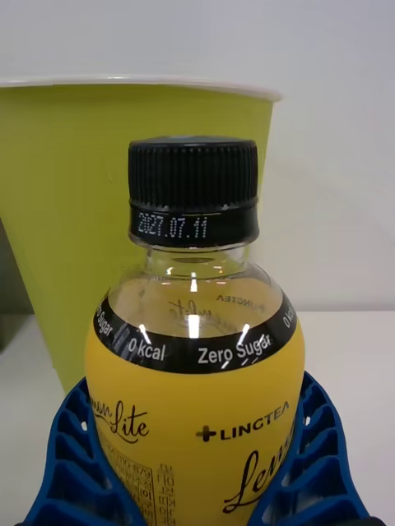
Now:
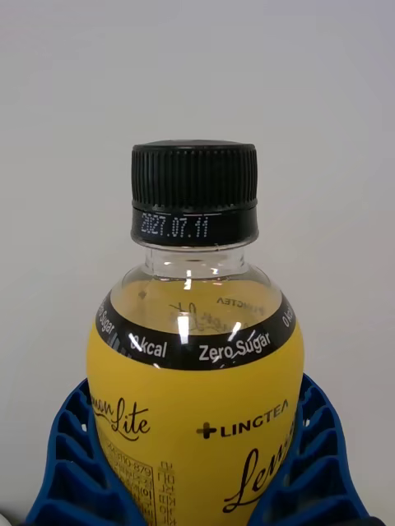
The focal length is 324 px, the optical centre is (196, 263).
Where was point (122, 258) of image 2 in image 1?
out of view
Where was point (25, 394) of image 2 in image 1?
out of view
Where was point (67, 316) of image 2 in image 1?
out of view
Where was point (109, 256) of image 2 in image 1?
out of view
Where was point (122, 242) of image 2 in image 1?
out of view
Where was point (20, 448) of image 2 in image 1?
out of view
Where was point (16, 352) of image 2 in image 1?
out of view
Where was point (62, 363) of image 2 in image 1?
out of view
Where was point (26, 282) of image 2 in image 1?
out of view
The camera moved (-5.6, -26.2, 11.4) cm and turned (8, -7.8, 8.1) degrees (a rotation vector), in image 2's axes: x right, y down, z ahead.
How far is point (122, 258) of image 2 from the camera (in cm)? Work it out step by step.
In image 1: out of view, so can't triangulate
Estimated depth ≈ 20.3 cm
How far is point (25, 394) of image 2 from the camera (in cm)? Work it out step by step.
In image 1: out of view, so can't triangulate
Estimated depth ≈ 21.1 cm
